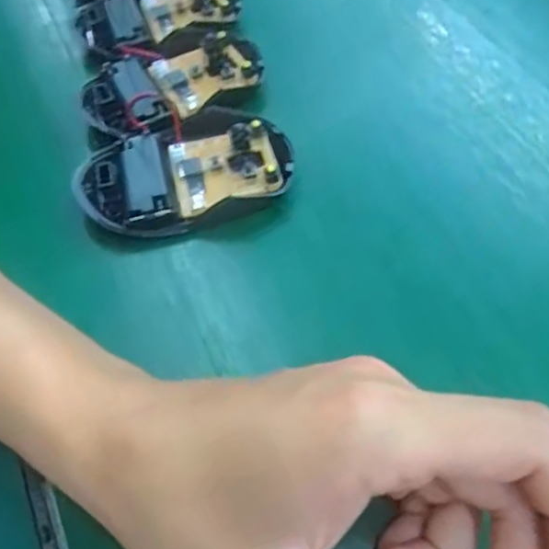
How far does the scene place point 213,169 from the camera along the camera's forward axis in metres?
0.270

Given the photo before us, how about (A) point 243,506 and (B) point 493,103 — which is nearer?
(A) point 243,506

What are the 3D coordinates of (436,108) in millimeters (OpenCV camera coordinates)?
(82, -84, 302)

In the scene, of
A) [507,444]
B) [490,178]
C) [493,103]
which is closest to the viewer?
[507,444]

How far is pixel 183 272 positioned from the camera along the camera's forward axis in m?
0.248

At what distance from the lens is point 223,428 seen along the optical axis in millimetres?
148

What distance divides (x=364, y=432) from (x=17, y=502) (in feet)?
0.824

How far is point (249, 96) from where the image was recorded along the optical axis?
0.973 ft

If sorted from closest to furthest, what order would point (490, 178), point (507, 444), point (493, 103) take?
point (507, 444), point (490, 178), point (493, 103)

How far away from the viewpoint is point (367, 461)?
0.132m

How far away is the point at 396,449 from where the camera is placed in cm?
13.3

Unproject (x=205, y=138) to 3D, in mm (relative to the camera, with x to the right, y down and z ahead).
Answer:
(-33, -65, 283)

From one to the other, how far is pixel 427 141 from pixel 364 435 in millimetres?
193

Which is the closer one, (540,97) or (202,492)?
(202,492)

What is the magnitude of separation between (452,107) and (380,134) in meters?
0.042

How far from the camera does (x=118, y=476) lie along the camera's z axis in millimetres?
151

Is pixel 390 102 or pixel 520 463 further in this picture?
pixel 390 102

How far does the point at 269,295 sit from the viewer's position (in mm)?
243

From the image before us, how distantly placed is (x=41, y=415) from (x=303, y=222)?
0.142m

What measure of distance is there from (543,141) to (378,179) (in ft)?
0.270

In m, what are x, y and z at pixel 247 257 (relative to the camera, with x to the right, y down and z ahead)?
(-0.012, -0.008, 0.254)

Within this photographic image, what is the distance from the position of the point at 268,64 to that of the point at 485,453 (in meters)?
0.242

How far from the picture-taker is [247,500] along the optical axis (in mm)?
136
